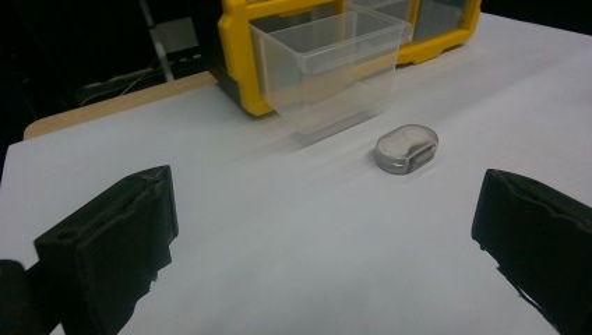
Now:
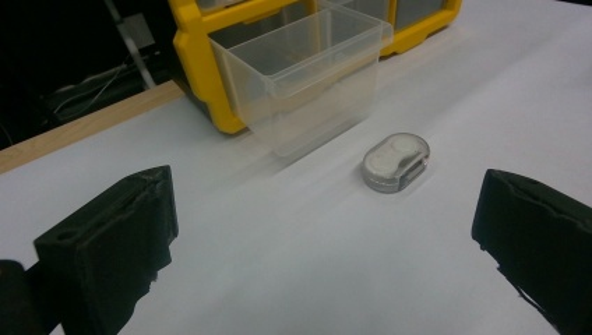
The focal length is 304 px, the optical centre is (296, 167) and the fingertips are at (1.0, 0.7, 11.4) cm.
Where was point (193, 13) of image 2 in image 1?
[239, 1]
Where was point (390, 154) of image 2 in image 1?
[401, 140]
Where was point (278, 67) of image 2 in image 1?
[310, 49]
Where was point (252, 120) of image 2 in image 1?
[278, 105]
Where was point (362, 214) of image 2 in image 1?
[372, 189]
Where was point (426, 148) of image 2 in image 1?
[435, 139]
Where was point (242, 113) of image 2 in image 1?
[269, 98]
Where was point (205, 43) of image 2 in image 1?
[246, 28]
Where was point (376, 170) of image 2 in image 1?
[388, 153]
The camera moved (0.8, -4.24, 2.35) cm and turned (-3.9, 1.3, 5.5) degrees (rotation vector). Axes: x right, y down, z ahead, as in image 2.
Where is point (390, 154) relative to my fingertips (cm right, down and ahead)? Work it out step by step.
Same point in image 1: (401, 140)
Lens distortion: small
Without the rotation = (401, 140) rotated by (3.9, -1.3, -5.5) degrees = (390, 110)
Parallax in y = 110 - 154 = -44 px
Pixels from centre = 110 - 167 = -57 px
Depth = (focal length · move down - pixels from centre · move ahead) / parallax = (304 · (-4.24) - (-57) · 2.35) / (-44) = (-1288.96 - (-133.95)) / (-44) = -1155.01 / (-44) = 26.3 cm
Right of the camera = (x - centre x) · depth / focal length = (390 - 296) · 26.3 / 304 = 8.1 cm
Down from the camera = (y - centre y) · depth / focal length = (154 - 167) · 26.3 / 304 = -1.1 cm
Offset = (right, down, depth) - fingertips = (8.1, -1.1, 26.3) - (1.0, 0.7, 11.4) = (7.1, -1.8, 14.9) cm
Would the fingertips close on that exact spot? no
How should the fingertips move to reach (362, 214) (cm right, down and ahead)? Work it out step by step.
Same point in image 1: (372, 189)
Lens distortion: small
Without the rotation = (372, 189) rotated by (3.9, -1.3, -5.5) degrees = (365, 161)
Parallax in y = 161 - 214 = -53 px
Pixels from centre = 161 - 167 = -6 px
Depth = (focal length · move down - pixels from centre · move ahead) / parallax = (304 · (-4.24) - (-6) · 2.35) / (-53) = (-1288.96 - (-14.1)) / (-53) = -1274.86 / (-53) = 24.1 cm
Right of the camera = (x - centre x) · depth / focal length = (362 - 296) · 24.1 / 304 = 5.2 cm
Down from the camera = (y - centre y) · depth / focal length = (214 - 167) · 24.1 / 304 = 3.7 cm
Offset = (right, down, depth) - fingertips = (5.2, 3.7, 24.1) - (1.0, 0.7, 11.4) = (4.2, 3.0, 12.7) cm
Would the fingertips close on that exact spot? no
